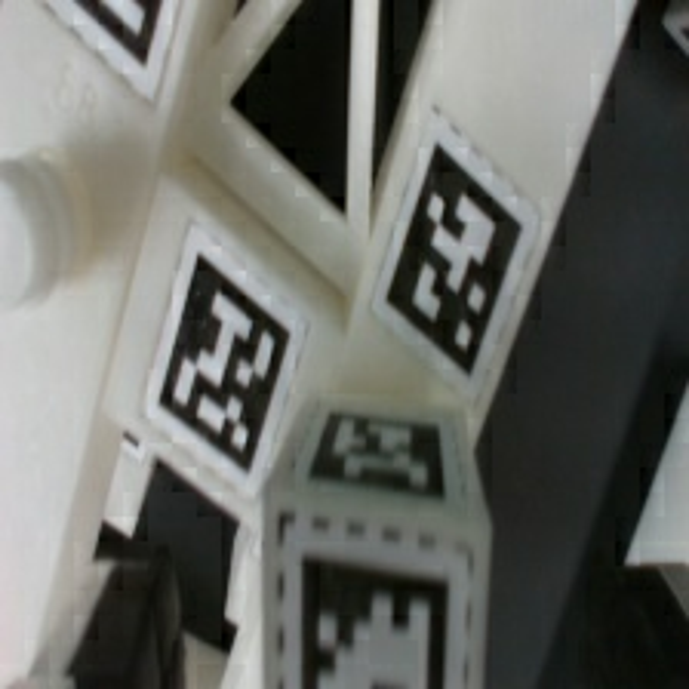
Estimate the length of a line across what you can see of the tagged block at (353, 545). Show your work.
Physical size ≈ 3.1 cm
Opposite edges: (266, 545), (487, 545)
Size in the image = 487 − 266 = 221 px
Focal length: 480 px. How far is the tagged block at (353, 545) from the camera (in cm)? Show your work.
Distance = focal length × physical size ÷ size in the image = 480 × 3.1 ÷ 221 = 6.7 cm
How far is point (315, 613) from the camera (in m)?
0.070
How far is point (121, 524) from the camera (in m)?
0.179
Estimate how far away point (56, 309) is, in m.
0.093
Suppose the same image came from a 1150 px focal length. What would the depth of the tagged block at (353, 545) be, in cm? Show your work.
Distance = focal length × physical size ÷ size in the image = 1150 × 3.1 ÷ 221 = 16.1 cm
